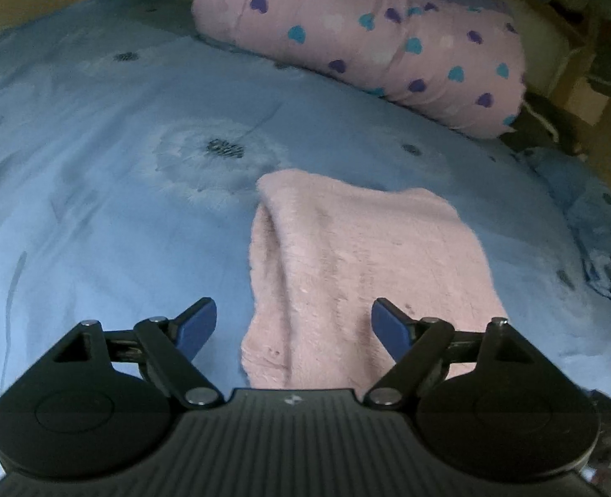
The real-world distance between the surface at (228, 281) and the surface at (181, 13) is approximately 112cm.
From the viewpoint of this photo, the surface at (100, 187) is 25cm away.
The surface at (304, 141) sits 42cm from the camera.
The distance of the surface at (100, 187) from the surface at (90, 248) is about 8cm.
